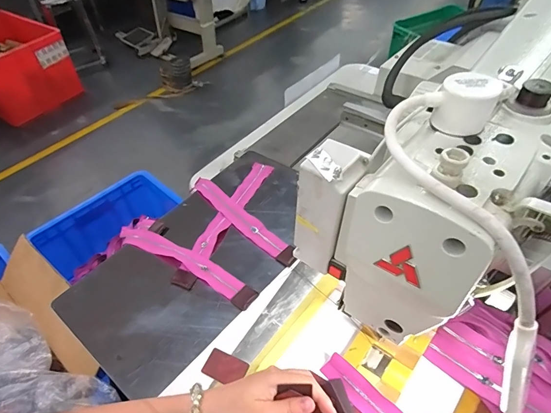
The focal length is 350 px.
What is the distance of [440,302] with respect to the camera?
27.9 cm

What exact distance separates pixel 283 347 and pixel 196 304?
0.14 m

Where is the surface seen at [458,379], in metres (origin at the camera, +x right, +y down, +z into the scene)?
(0.207, 0.200, 0.412)

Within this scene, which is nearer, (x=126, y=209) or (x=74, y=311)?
(x=74, y=311)

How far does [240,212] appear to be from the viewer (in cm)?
60.5

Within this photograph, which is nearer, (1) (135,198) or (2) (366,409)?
(2) (366,409)

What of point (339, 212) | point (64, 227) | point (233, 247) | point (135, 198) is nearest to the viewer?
point (339, 212)

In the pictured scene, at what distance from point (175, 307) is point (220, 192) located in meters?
0.24

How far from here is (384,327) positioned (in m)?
0.36

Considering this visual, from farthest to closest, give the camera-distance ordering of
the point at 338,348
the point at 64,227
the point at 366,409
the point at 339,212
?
the point at 64,227 → the point at 338,348 → the point at 366,409 → the point at 339,212

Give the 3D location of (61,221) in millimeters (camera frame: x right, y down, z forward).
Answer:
(-553, 40, 848)

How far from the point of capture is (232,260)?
53.4 centimetres

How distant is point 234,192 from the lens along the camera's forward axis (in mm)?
638

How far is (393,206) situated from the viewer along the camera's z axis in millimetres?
265

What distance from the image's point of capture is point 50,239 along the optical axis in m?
0.85

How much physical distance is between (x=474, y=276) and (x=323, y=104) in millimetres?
664

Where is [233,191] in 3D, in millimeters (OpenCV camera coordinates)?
(-79, -25, 643)

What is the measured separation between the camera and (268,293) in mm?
490

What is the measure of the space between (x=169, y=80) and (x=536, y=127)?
2.75 m

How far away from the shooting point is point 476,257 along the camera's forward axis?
244 mm

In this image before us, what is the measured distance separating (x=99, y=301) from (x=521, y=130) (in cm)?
52.2

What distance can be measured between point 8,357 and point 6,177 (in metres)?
1.94

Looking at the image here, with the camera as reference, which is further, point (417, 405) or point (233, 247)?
point (233, 247)
